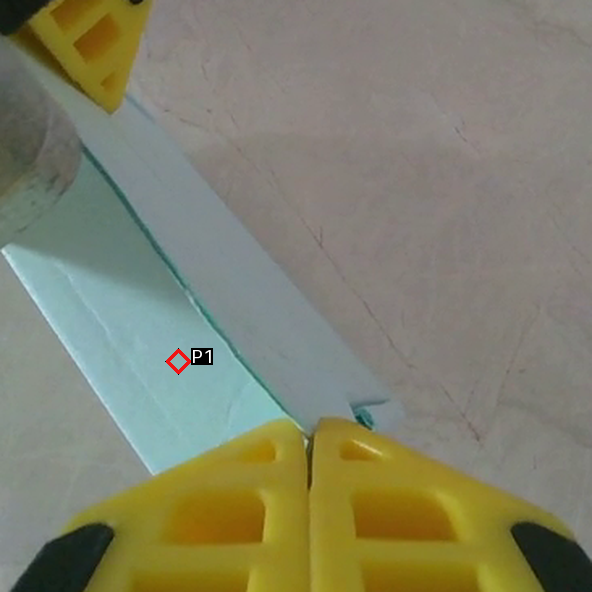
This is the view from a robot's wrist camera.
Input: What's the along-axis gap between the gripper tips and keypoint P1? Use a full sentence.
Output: For the fingertips to be even with keypoint P1, the arm must advance 3.6 cm.
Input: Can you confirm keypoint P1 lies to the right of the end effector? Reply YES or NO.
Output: NO
